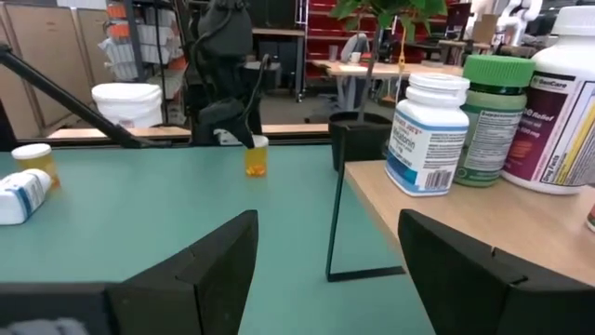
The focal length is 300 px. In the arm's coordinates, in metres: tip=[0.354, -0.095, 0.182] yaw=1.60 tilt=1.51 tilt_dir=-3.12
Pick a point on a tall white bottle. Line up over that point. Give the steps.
Tall white bottle: pixel (558, 102)
Spot straight below the gripper: below the image
Offset right in the image: about 0.172 m
Offset up in the image: about 0.118 m
Image right, in the arm's axes = (cos(yaw), sin(yaw)) = (cos(1.60), sin(1.60)) = (-0.029, 1.000)
Image up, in the arm's axes = (-sin(yaw), cos(yaw)) = (-1.000, -0.029)
Move = offset right * image right + offset up * image up = 0.172 * (-0.029, 1.000) + 0.118 * (-1.000, -0.029) = (-0.123, 0.169) m
Goal = tip + move = (0.354, -0.095) + (-0.123, 0.169) = (0.231, 0.074) m
Length of the move = sqrt((-0.123)^2 + 0.169^2) = 0.209 m
Lined up already (within 0.02 m)? 0.209 >= 0.02, so no
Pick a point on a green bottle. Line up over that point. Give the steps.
Green bottle: pixel (494, 122)
Spot straight below the gripper: below the image
Offset right in the image: about 0.132 m
Offset up in the image: about 0.120 m
Image right, in the arm's axes = (cos(yaw), sin(yaw)) = (cos(1.60), sin(1.60)) = (-0.029, 1.000)
Image up, in the arm's axes = (-sin(yaw), cos(yaw)) = (-1.000, -0.029)
Move = offset right * image right + offset up * image up = 0.132 * (-0.029, 1.000) + 0.120 * (-1.000, -0.029) = (-0.124, 0.129) m
Goal = tip + move = (0.354, -0.095) + (-0.124, 0.129) = (0.230, 0.034) m
Length of the move = sqrt((-0.124)^2 + 0.129^2) = 0.179 m
Lined up already (within 0.02 m)? 0.179 >= 0.02, so no
